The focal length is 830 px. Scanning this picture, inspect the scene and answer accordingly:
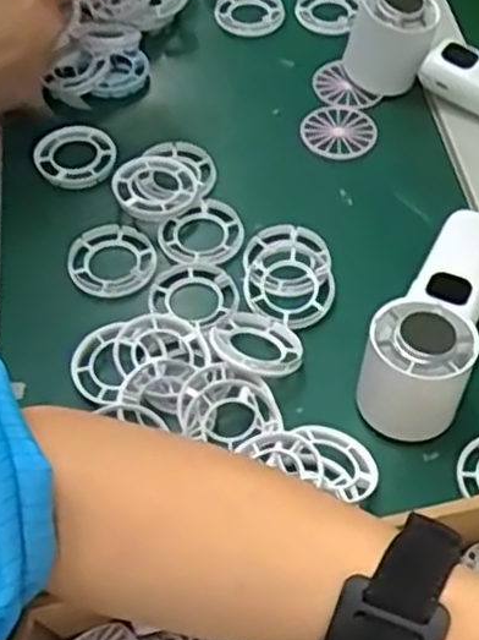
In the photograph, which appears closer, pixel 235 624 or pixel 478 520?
pixel 235 624

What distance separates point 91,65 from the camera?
2.008 feet

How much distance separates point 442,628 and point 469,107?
432 mm

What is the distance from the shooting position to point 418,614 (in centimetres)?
24.7

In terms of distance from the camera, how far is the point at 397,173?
57.4 cm

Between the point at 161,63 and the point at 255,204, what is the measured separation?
159mm

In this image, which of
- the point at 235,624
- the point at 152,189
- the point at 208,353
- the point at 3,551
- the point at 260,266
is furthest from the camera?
the point at 152,189

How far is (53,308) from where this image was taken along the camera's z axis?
614 mm

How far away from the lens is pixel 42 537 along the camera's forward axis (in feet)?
0.86

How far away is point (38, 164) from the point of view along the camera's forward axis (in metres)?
0.56

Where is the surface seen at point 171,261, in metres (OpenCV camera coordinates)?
(-0.040, -0.034, 0.506)

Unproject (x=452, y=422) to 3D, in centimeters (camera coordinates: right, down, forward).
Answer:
(11.3, 5.4, 43.5)

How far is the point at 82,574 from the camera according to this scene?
0.28 meters

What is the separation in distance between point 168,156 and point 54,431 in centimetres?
29.3

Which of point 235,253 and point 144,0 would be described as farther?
point 144,0

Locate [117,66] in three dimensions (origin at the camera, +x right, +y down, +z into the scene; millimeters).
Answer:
(-86, -178, 622)

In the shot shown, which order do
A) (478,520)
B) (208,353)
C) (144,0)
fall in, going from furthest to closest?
(144,0) > (208,353) > (478,520)

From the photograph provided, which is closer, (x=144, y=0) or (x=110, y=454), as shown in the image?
(x=110, y=454)

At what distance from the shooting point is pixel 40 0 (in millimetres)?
516

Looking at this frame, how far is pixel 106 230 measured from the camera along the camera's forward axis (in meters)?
0.53

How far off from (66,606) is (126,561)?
2.29 inches

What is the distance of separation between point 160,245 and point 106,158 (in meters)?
0.08

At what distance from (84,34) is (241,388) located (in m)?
0.33
